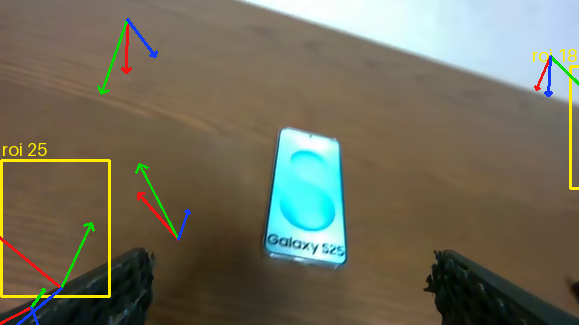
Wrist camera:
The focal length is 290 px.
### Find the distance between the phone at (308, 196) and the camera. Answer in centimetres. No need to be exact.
Approximately 27 cm.

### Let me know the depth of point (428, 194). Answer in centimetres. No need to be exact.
Approximately 33 cm.

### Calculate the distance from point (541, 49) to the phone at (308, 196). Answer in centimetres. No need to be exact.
Approximately 64 cm.

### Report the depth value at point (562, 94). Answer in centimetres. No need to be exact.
Approximately 66 cm.

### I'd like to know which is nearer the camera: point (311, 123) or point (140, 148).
Point (140, 148).

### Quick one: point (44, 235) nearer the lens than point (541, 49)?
Yes.

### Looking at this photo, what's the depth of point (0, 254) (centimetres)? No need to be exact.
Approximately 18 cm.

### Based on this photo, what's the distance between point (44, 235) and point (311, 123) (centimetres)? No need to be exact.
Approximately 26 cm.

